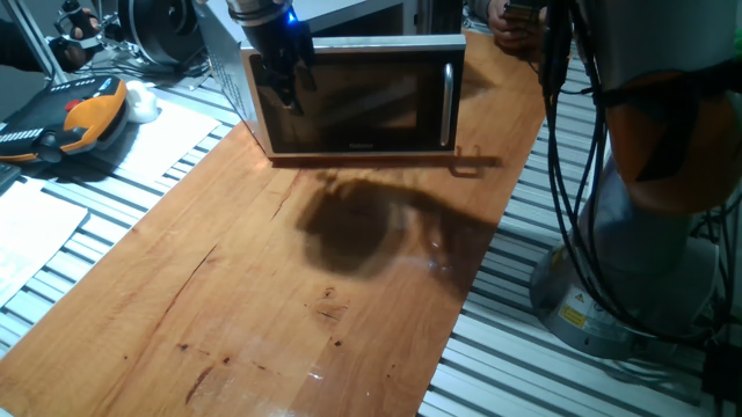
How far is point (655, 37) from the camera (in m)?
0.455
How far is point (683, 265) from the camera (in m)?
0.658
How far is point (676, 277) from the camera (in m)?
0.663
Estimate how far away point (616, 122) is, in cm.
50.6
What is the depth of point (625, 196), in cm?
53.1
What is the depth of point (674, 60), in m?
0.455
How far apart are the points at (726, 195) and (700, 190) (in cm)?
2.4
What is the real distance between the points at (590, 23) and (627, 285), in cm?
34.3
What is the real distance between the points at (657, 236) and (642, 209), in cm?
4.4
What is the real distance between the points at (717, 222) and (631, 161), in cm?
9.9
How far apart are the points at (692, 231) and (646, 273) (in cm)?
15.5
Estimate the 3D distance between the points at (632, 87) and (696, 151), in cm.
7.9
